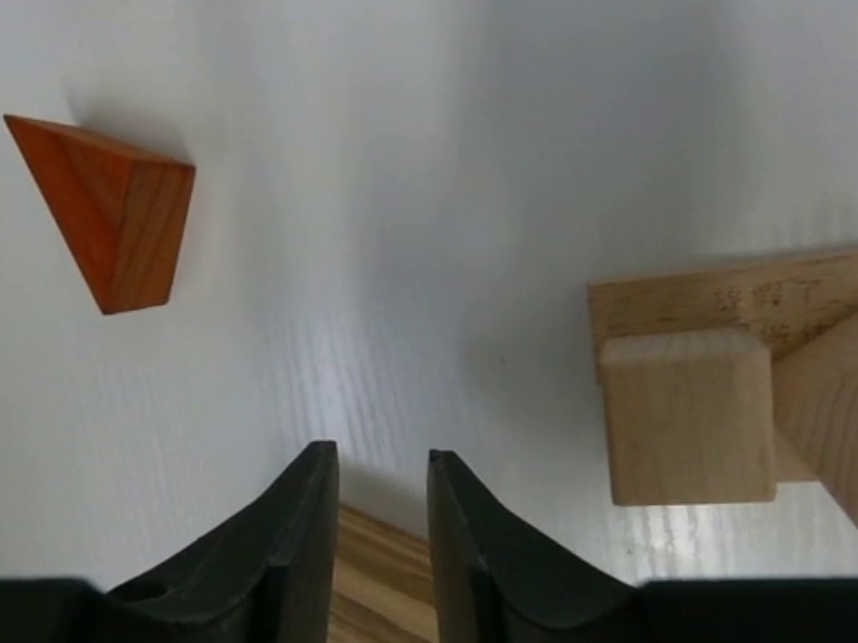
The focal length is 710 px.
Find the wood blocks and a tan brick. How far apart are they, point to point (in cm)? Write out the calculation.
Wood blocks: at (689, 415), depth ≈ 13.2 cm
Tan brick: at (379, 606), depth ≈ 17.7 cm
Offset across the image ≈ 7.8 cm
Depth offset = 17.7 - 13.2 = 4.5 cm
Total distance = √(offset across the image² + depth offset²) = √(7.8² + 4.5²) = 9.0 cm
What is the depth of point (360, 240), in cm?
18.9
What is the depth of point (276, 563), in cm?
8.6
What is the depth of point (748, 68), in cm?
15.5
